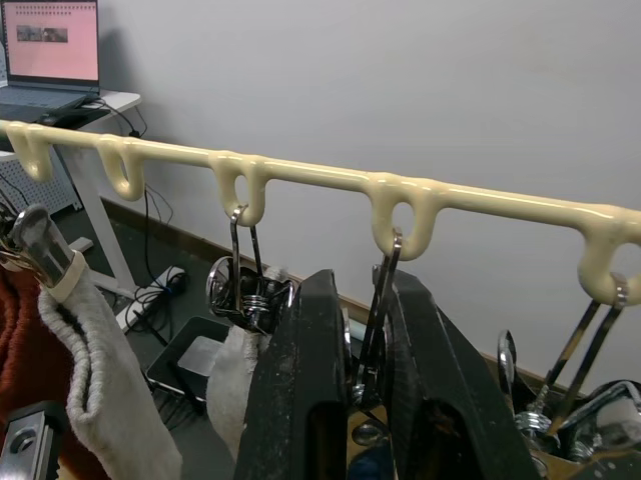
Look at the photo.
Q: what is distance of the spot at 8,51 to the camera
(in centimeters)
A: 107.9 cm
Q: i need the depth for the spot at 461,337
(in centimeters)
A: 7.2 cm
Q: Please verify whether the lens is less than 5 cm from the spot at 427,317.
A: no
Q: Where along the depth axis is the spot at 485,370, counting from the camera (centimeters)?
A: 6.6 cm
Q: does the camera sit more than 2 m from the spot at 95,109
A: no
